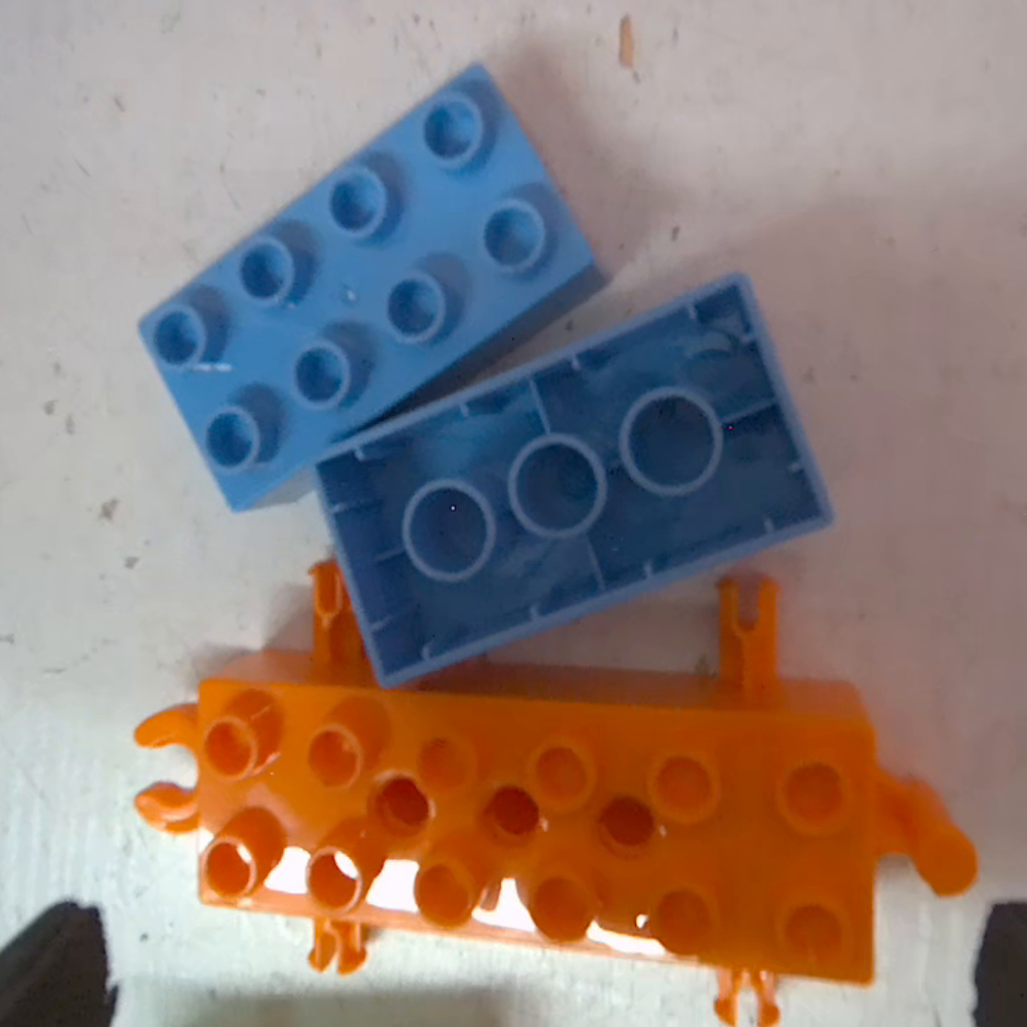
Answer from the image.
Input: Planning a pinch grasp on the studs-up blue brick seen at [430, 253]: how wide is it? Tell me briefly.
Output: 0.032 m, roughly.
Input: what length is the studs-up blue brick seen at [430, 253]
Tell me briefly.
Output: Best guess, 0.063 m.
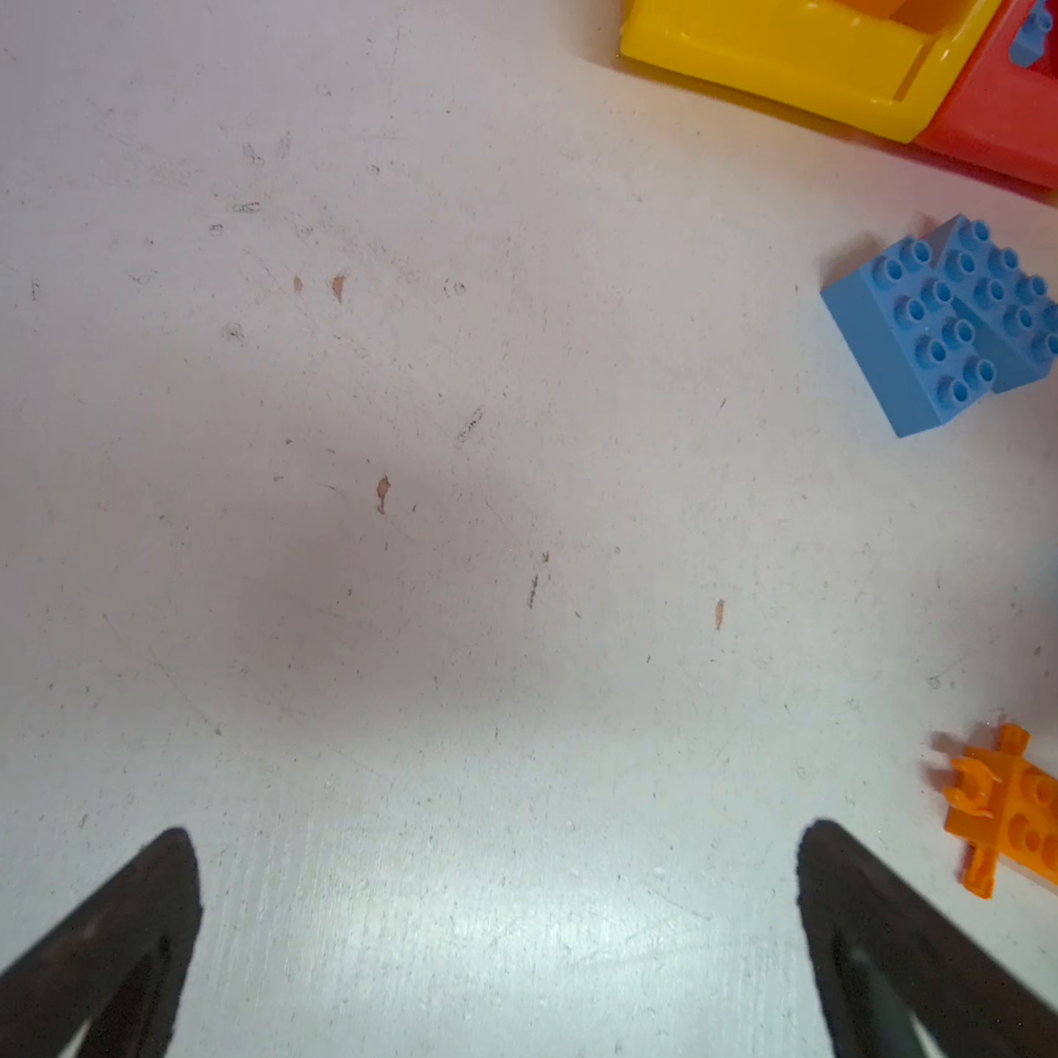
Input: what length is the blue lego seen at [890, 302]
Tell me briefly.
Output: Best guess, 0.062 m.
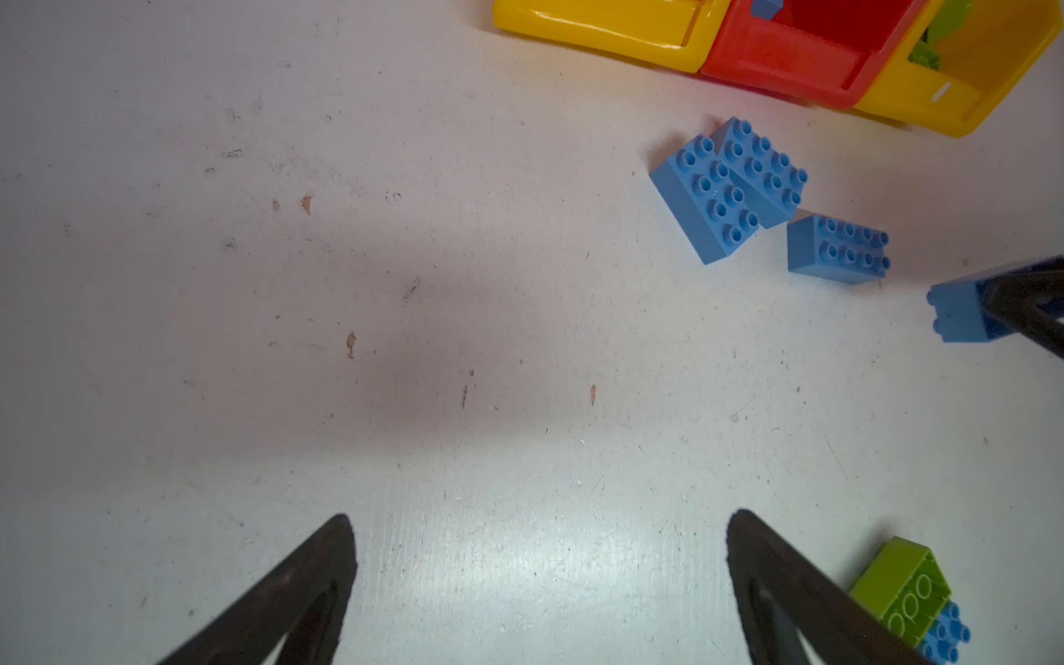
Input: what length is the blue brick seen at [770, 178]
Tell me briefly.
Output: Best guess, 0.068 m.
